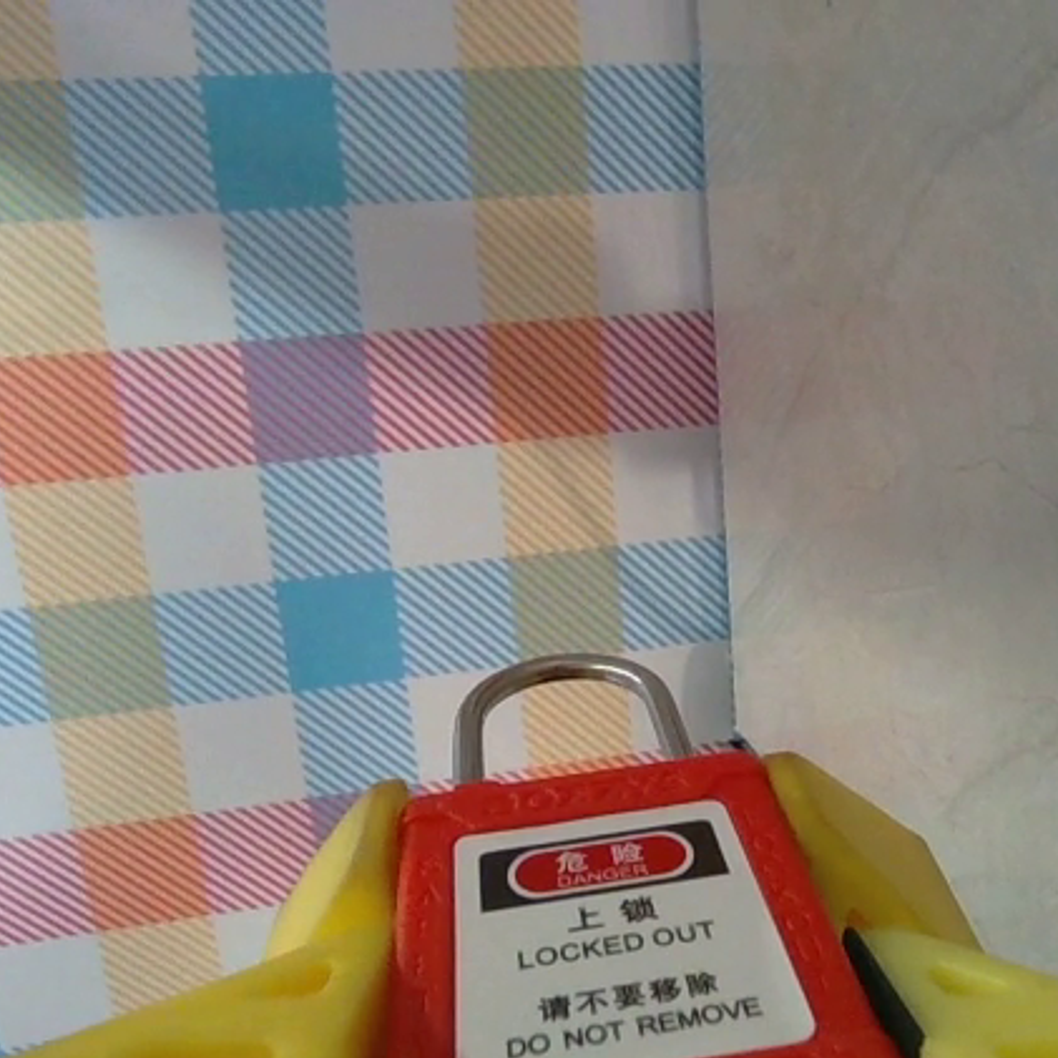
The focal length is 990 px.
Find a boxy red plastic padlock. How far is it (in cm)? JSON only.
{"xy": [632, 1019], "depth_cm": 7.4}
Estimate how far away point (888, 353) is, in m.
0.447
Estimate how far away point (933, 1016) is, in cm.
7.1
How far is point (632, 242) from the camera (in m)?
0.735
